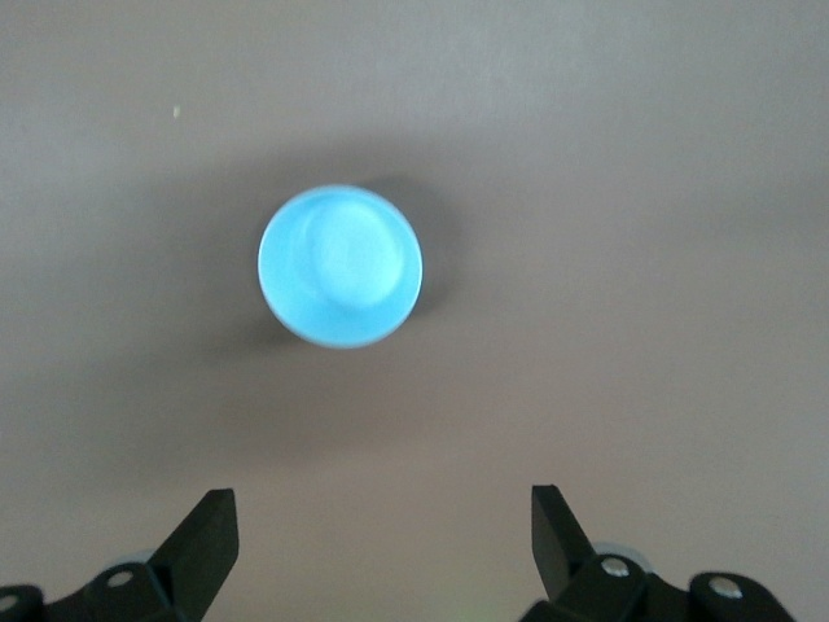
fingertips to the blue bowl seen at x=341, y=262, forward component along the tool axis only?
Along where the gripper points, the separation between its tips and the blue bowl seen at x=341, y=262 is 0.253 m.
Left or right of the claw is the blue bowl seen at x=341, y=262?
With respect to the fingers, the blue bowl seen at x=341, y=262 is located on the left.
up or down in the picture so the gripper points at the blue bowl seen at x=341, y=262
For the jaws to point directly at the blue bowl seen at x=341, y=262, the camera frame direction is up.
